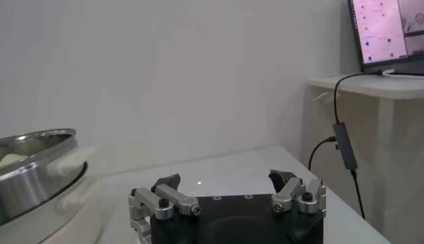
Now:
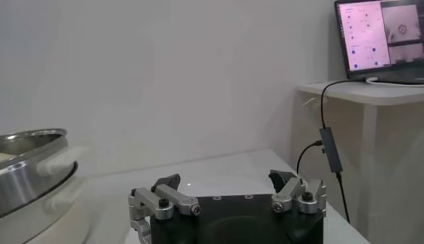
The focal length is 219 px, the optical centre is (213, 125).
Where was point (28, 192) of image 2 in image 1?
[39, 193]
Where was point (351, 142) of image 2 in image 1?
[365, 138]
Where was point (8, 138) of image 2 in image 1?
[18, 138]
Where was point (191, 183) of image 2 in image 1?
[201, 182]
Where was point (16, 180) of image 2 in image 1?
[28, 181]
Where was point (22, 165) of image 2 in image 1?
[33, 166]
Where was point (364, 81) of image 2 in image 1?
[379, 74]
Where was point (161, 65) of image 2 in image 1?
[169, 62]
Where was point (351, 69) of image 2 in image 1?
[365, 61]
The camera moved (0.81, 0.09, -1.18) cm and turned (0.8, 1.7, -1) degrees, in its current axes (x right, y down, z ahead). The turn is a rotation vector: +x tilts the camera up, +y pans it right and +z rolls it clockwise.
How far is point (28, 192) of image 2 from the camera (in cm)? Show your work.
Match in image 1: (39, 193)
Lens distortion: small
Without the rotation = (39, 193) rotated by (-0.8, -1.7, 1) degrees = (26, 195)
Parallax in y = 195 - 192 = 3 px, too small to triangulate
Estimated depth ≈ 33.5 cm
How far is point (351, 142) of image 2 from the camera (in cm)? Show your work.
Match in image 1: (365, 138)
Lens distortion: small
Without the rotation = (365, 138) rotated by (-0.8, -1.7, 1) degrees = (355, 143)
Parallax in x = 355 - 351 = 4 px, too small to triangulate
Estimated depth ≈ 73.2 cm
